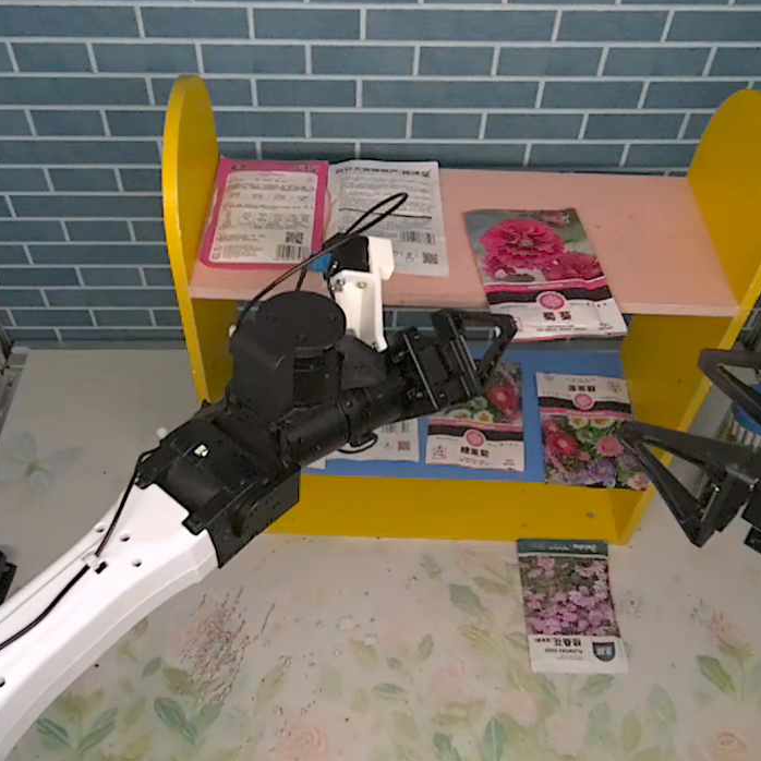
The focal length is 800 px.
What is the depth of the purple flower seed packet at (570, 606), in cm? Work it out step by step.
True span ≈ 11.0 cm
Opposite edges: (524, 612), (615, 601)
Span in the image = √((615 - 524)² + (612 - 601)²) = 92 px
Distance from the camera = focal length × true span / span in the image = 800 × 11.0 / 92 = 95.7 cm
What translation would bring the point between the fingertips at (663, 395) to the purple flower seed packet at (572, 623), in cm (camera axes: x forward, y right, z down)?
43.2, 6.2, 25.5
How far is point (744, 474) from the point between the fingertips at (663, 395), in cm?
10.6
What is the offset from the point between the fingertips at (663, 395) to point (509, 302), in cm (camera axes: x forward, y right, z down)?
19.3, -5.9, -8.6
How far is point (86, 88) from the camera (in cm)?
94.7
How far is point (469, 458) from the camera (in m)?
0.922
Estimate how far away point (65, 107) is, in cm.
97.0
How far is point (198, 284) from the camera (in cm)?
71.6
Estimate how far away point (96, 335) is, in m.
1.256
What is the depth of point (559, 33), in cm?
90.5
